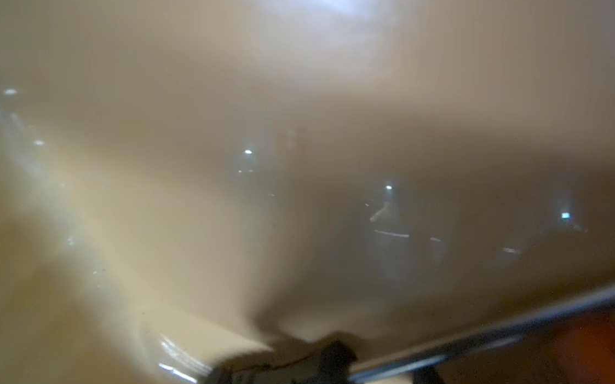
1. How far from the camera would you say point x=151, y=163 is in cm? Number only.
7.5
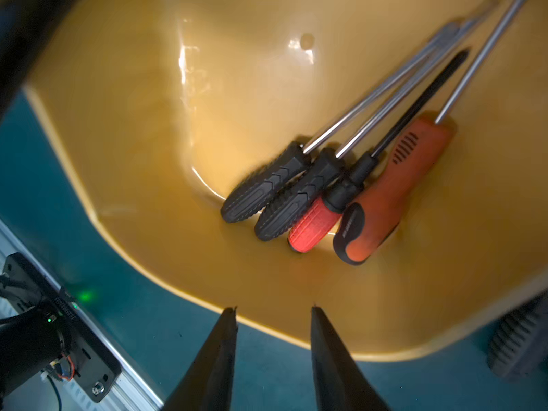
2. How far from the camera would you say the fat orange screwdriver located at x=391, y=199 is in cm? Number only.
12.2
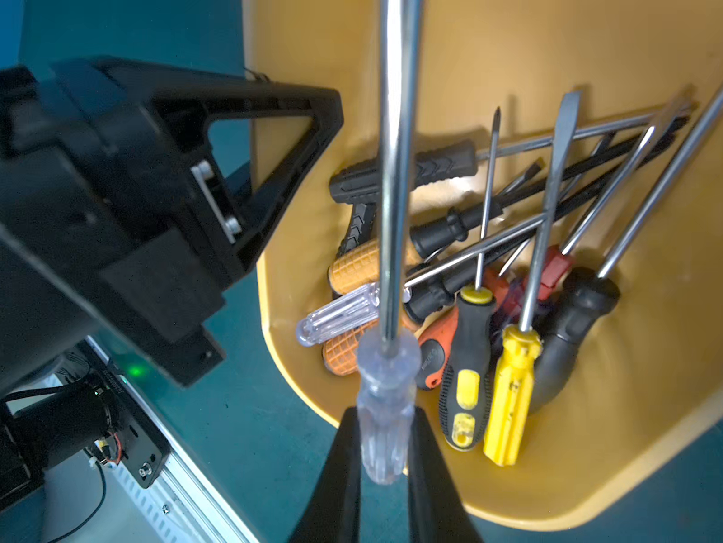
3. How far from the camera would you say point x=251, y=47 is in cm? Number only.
10.5
